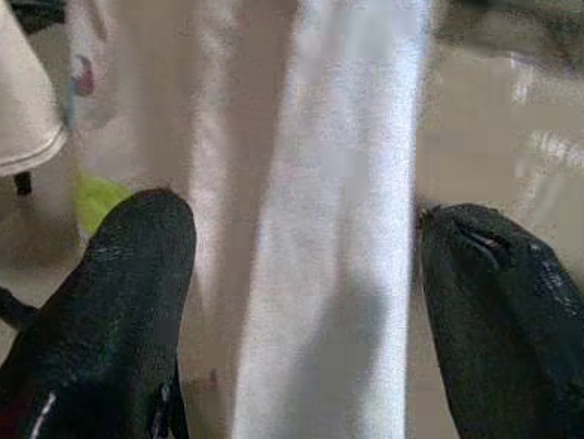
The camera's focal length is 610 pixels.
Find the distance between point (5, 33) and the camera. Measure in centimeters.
54.9 centimeters
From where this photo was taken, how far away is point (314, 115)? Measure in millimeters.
116 millimeters
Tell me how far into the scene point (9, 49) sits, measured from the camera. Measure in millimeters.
554 millimeters
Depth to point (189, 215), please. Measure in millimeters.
97 millimeters
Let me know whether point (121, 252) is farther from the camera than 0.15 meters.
Nope
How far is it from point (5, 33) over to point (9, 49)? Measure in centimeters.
1.6 centimeters
